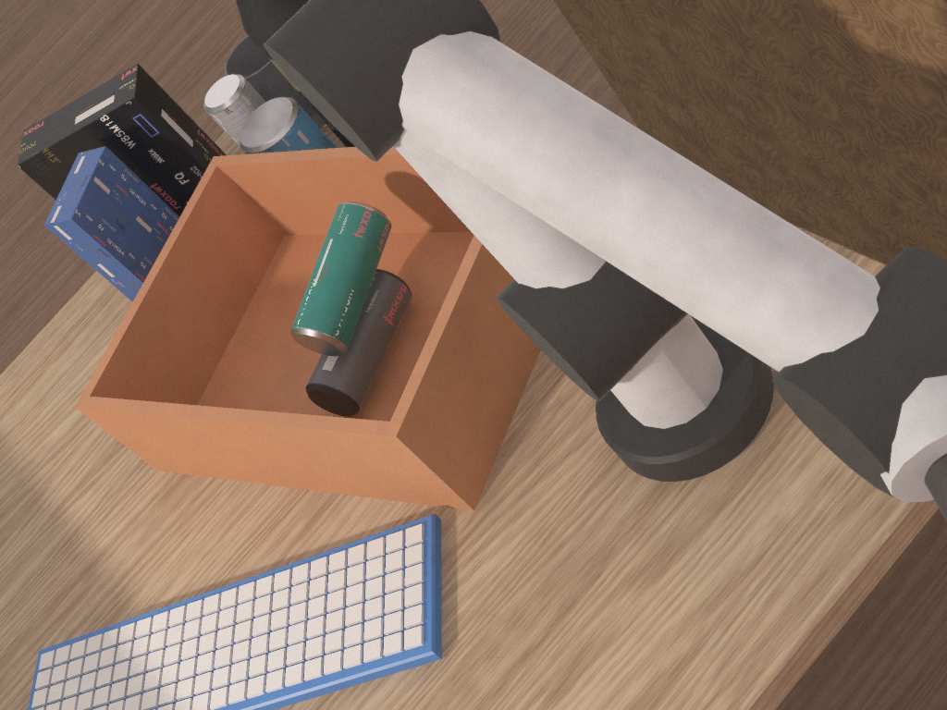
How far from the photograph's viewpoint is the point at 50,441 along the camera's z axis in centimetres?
161.3

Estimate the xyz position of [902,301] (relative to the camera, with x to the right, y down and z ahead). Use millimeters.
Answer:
(254, -32, 892)

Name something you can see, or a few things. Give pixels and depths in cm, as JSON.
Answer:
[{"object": "box", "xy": [111, 219], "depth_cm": 152.6}]

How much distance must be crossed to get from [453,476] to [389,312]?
224 mm

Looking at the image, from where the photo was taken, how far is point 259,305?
61.03 inches

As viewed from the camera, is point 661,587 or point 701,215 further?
point 661,587

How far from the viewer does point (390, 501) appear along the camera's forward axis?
1297 mm

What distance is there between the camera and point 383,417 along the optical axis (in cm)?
135.8

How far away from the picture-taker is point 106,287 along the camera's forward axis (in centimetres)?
172.8

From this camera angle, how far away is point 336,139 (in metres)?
1.66

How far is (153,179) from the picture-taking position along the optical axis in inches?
63.64

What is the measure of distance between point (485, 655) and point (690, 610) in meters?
0.17

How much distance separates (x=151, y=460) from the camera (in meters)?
1.47

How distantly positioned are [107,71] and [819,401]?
3.38 meters

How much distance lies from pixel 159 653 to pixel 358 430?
301mm

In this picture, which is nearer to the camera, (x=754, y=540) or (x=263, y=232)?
(x=754, y=540)

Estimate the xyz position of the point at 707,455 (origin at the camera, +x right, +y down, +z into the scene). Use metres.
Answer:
(0.174, 0.075, 1.118)

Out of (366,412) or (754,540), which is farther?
(366,412)
